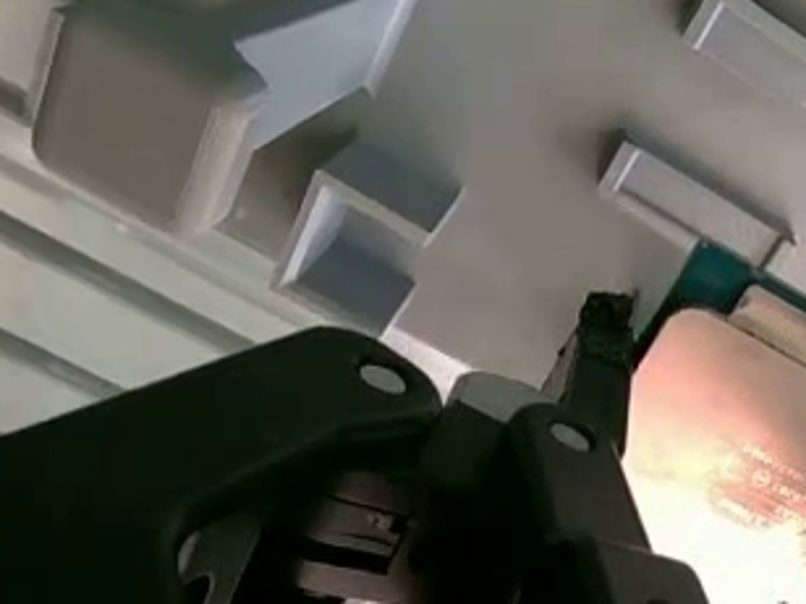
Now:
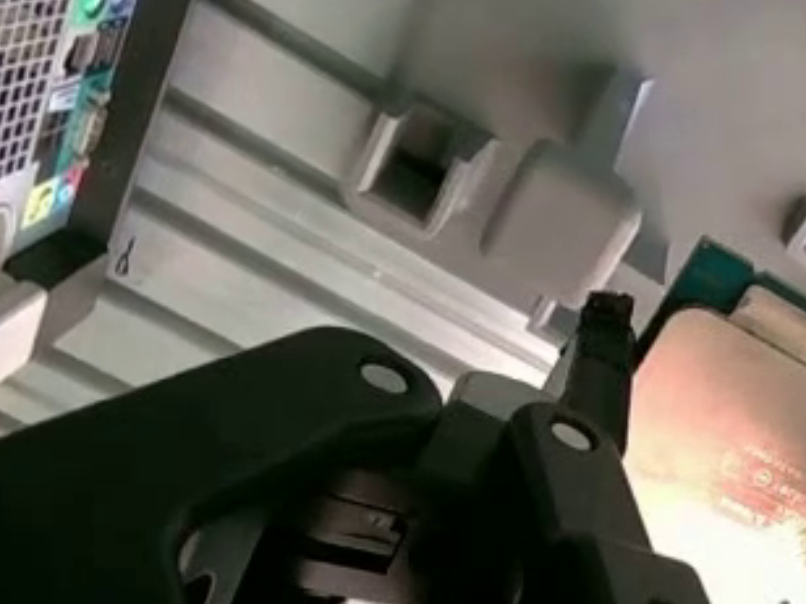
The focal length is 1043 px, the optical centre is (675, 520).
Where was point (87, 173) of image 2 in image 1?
out of view
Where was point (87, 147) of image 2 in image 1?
out of view
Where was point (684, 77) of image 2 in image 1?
out of view
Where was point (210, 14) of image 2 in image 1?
out of view
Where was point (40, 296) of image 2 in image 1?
out of view
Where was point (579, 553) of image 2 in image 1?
on the gripper
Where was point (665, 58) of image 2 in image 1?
out of view
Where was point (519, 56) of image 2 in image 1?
out of view
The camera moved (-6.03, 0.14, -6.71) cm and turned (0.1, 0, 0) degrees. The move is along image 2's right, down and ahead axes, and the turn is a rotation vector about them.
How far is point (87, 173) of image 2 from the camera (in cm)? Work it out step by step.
In image 1: out of view, so can't triangulate
Depth by eye ≈ 34.9 cm
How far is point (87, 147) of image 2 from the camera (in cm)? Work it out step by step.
In image 1: out of view, so can't triangulate
Depth by eye ≈ 33.7 cm
